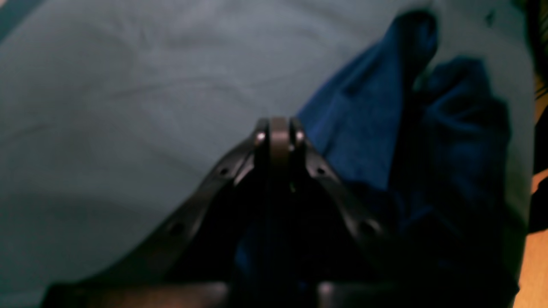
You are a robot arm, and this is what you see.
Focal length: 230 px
Query: Distance of pixel (351, 224) from the lens? Give it in inches. Reply in plain English.
Result: The scene depth at pixel (351, 224) is 2.5 inches.
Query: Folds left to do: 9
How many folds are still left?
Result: There are 9 folds left to do.
Query: Distance of the point seen at (368, 128) from the lens? Give it in inches. Reply in plain English.
Result: The photo places the point seen at (368, 128) at a depth of 7.3 inches.
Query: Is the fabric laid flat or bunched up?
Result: Bunched up and wrinkled.
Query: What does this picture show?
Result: A wrist-camera view of a black gripper over a bunched-up dark blue cloth on a grey surface.
Query: If I drew a straight line from the point seen at (368, 128) to pixel (377, 29), how long would it be? Give it in inches. Reply in plain English.
Result: The actual distance between the point seen at (368, 128) and pixel (377, 29) is close to 6.9 inches.
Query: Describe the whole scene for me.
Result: A dark gripper reaches in from the bottom of the frame over crumpled navy blue fabric. The fabric lies on a plain grey surface, with an orange-brown edge and darker, cluttered areas off to the right. The view is dim and a bit blurry.
